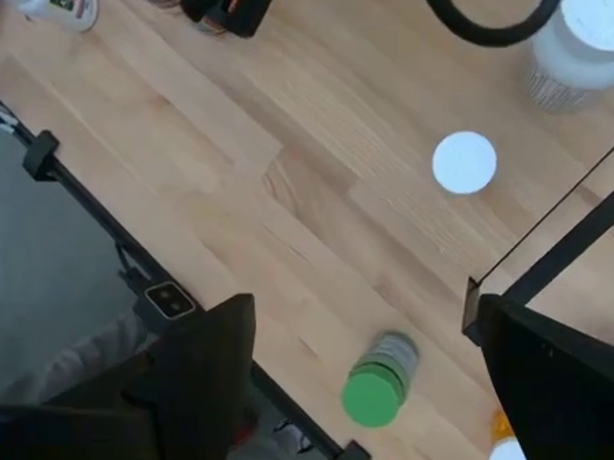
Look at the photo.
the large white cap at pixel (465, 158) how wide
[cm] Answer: Around 3.9 cm
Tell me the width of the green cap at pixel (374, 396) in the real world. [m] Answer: Around 0.043 m
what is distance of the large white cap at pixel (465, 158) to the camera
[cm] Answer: Around 28.8 cm
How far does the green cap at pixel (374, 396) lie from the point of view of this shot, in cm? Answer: Around 33.5 cm
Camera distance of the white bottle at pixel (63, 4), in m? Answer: Around 0.459 m
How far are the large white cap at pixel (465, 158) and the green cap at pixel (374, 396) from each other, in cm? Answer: Around 18.6 cm
